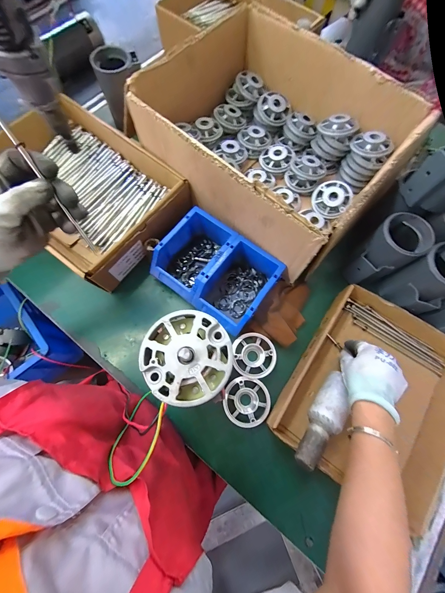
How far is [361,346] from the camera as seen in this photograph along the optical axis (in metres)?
0.37

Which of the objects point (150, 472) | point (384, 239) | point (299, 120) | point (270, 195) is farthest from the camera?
point (299, 120)

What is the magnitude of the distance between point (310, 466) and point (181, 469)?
0.18 metres

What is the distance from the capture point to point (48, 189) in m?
0.24

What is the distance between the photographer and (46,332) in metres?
0.61

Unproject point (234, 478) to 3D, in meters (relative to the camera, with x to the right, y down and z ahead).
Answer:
(0.020, 0.305, 0.397)

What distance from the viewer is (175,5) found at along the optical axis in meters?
0.68

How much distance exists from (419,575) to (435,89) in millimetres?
1068

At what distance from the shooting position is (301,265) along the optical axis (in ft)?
1.29

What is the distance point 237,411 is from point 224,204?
1.207 ft

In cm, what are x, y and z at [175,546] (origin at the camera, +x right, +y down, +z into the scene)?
(-4.0, 21.5, 20.2)

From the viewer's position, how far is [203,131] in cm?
53.2

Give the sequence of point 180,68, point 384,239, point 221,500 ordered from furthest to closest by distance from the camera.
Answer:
point 221,500
point 180,68
point 384,239

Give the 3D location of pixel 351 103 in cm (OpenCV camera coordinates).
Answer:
(27.6, -41.3, 50.3)

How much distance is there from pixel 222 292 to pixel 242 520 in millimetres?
884

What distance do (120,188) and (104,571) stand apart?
0.57 meters

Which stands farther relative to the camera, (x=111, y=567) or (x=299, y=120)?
(x=299, y=120)

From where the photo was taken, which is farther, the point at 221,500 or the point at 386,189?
the point at 221,500

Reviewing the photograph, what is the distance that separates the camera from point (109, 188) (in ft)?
1.69

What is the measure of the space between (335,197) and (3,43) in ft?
1.69

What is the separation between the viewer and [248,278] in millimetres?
484

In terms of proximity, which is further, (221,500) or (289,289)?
(221,500)

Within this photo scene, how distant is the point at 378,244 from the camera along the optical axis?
415mm
